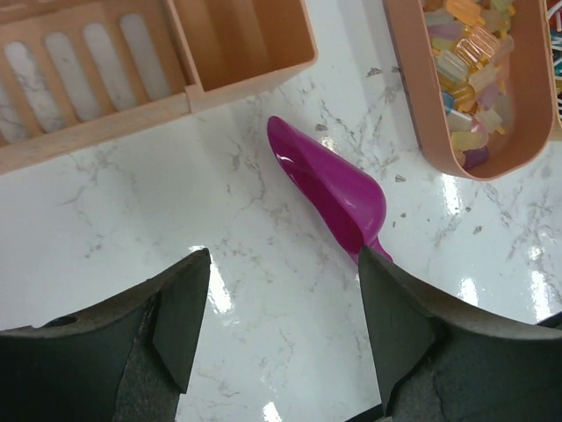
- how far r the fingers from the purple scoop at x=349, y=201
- 10.2cm
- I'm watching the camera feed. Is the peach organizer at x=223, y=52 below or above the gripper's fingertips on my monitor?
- above
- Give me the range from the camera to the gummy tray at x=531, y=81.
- 28.2cm
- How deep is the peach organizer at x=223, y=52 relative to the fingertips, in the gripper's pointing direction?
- 16.3cm
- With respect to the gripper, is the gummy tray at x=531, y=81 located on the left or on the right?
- right
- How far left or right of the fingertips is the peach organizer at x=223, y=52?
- 4.3cm to the left
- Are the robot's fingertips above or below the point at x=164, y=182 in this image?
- below
